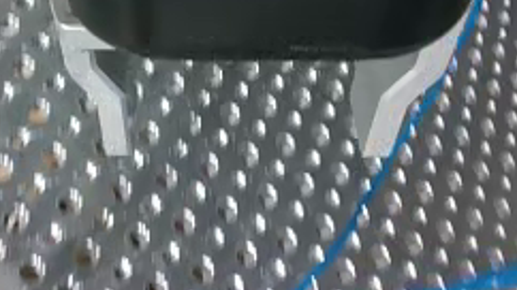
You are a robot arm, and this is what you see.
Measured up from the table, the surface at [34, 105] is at 0.0 inches.
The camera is 9.1 inches above the table.
